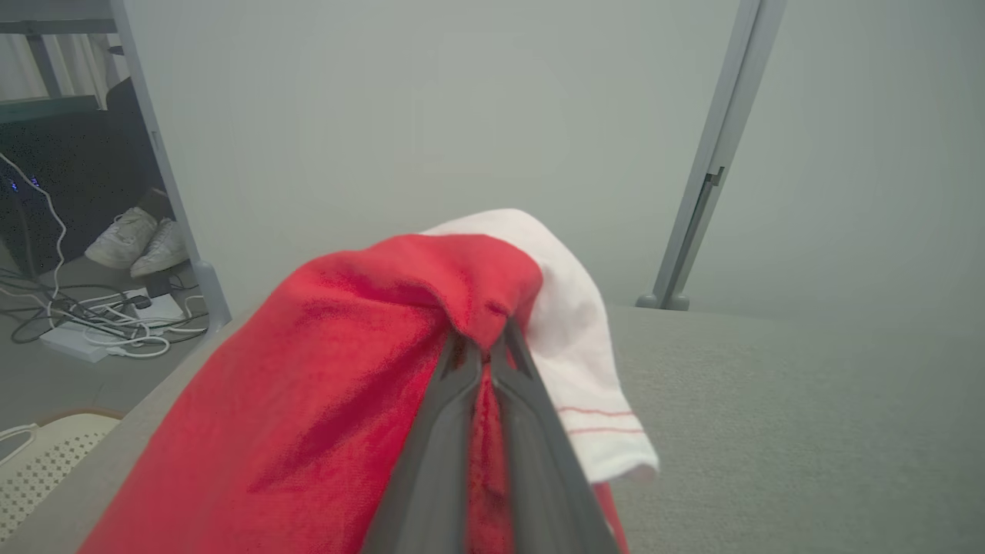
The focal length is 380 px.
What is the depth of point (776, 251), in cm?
73.2
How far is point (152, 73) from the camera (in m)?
0.617
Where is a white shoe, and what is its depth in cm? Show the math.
Position in the image: (118, 247)
Edges: (102, 264), (149, 214)
Size in the image = √((149 - 102)² + (264 - 214)²) = 69 px
Real size ≈ 21.0 cm
Distance from the camera = focal length · real size / size in the image = 380 · 21.0 / 69 = 115.7 cm
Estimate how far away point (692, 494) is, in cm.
25.9
